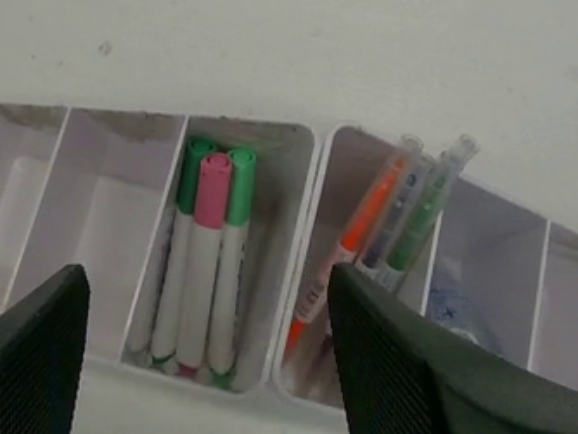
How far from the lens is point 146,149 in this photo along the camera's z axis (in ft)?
0.97

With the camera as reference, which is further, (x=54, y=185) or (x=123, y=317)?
(x=123, y=317)

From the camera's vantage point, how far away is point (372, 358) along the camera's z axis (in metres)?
0.12

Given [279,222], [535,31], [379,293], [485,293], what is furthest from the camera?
[535,31]

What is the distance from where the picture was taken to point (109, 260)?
13.39 inches

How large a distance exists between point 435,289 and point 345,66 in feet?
0.50

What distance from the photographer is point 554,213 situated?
1.263 feet

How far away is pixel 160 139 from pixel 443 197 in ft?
0.38

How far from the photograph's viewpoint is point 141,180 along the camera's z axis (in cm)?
34.2

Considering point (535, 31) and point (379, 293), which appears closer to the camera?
point (379, 293)

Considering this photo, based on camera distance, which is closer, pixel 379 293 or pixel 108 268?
pixel 379 293

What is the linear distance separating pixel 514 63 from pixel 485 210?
0.540ft

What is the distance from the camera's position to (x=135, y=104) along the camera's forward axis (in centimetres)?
36.7

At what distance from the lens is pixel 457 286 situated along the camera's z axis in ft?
0.98

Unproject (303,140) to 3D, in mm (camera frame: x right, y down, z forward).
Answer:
(5, -27, 240)

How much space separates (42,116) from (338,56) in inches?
7.01

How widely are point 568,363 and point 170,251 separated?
0.593 feet

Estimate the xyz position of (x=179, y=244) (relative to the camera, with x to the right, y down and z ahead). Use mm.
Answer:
(-45, 11, 278)

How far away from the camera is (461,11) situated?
0.41m

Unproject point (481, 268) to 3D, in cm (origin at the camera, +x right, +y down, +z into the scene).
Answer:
(7.9, 2.1, 29.3)

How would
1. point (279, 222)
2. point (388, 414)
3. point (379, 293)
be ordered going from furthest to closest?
1. point (279, 222)
2. point (379, 293)
3. point (388, 414)

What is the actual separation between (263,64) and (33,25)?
133mm

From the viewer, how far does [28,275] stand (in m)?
0.26
